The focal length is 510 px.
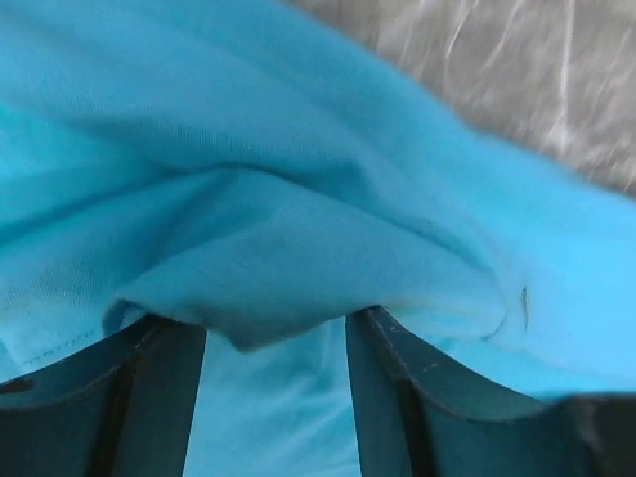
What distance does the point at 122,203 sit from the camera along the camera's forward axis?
127mm

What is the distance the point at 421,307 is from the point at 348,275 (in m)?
0.033

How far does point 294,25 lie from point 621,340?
8.69 inches

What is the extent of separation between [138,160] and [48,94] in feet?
0.086

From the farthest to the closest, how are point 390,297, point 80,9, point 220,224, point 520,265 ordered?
point 520,265 > point 390,297 > point 220,224 > point 80,9

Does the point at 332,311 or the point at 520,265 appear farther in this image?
the point at 520,265

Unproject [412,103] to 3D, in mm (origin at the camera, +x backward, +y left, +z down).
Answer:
(-148, -27, -39)

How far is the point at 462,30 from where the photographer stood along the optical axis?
0.153 m

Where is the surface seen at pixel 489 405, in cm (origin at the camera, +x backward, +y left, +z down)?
(-6.9, -2.3, 2.3)

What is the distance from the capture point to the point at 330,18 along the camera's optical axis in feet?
0.447

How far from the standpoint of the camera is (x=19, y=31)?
10.3 centimetres

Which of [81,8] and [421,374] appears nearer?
[421,374]

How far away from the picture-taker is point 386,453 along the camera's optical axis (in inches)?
3.33

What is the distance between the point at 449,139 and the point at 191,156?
7.9 cm

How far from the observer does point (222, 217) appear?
0.433ft

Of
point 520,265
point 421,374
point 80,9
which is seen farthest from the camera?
point 520,265

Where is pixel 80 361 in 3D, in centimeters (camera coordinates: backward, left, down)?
(-8.6, 4.2, 2.2)

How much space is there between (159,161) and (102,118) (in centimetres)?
1.8

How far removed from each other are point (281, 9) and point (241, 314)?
79 millimetres

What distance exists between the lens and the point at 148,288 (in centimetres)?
12.5

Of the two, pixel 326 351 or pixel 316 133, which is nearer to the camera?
pixel 316 133

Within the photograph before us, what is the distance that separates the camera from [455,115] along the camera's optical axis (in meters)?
0.165

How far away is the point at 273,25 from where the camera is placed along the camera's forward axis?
126mm
